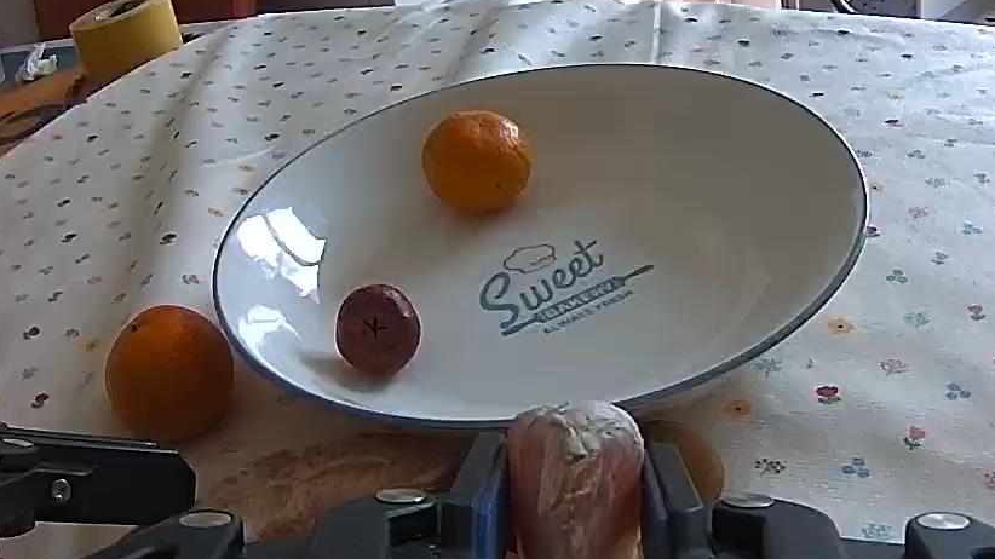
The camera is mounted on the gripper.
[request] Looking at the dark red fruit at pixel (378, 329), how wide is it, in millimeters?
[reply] Approximately 27 mm.
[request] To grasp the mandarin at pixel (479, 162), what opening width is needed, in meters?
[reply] 0.042 m
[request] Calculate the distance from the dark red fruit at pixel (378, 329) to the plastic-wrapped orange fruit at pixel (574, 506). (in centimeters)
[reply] That's roughly 16.0 cm.
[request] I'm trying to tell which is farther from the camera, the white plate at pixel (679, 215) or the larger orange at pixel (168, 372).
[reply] That's the white plate.
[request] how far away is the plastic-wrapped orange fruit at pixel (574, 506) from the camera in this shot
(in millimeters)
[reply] About 118 mm from the camera.
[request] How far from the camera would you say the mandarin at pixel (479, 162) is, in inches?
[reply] Its depth is about 13.0 in.
